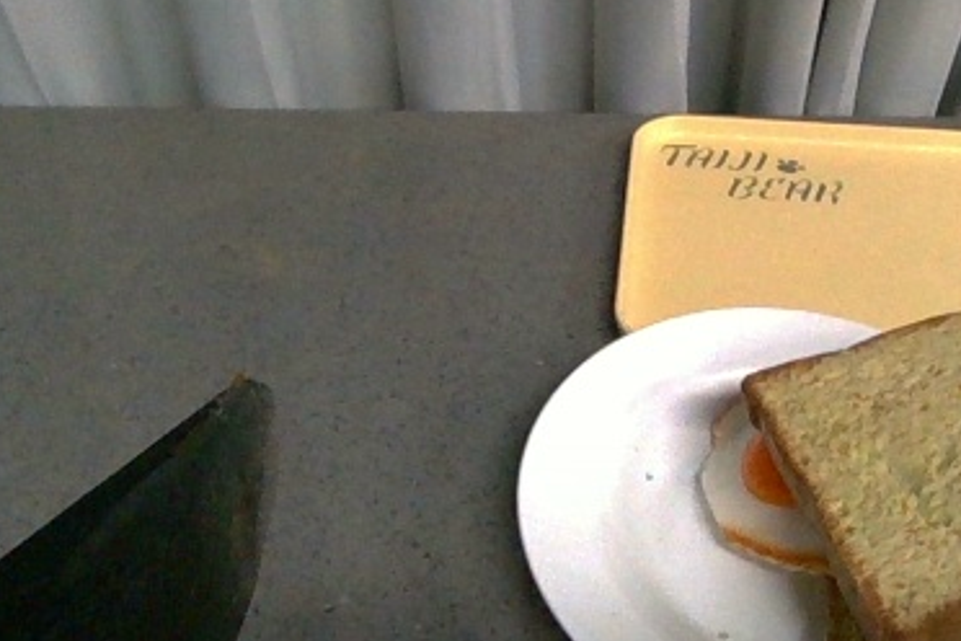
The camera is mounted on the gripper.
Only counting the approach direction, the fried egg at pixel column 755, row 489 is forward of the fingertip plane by 19.9cm.
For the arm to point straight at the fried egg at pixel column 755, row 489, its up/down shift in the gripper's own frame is 21.3cm down.
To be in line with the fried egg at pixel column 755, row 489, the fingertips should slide 5.2cm to the right.
